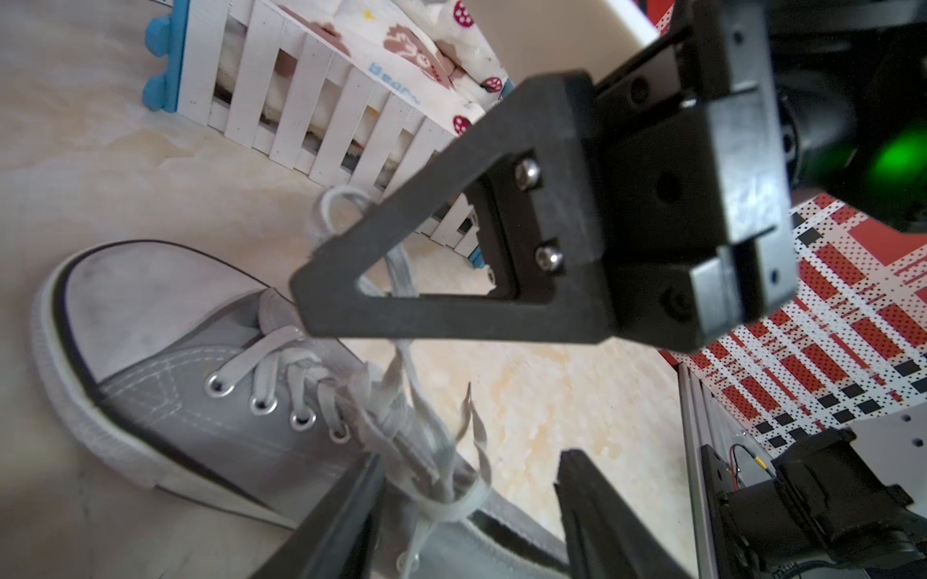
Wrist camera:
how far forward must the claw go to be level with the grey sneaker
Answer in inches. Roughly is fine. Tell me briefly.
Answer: Close to 1 inch.
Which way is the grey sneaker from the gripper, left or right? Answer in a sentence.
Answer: It's left for the grey sneaker.
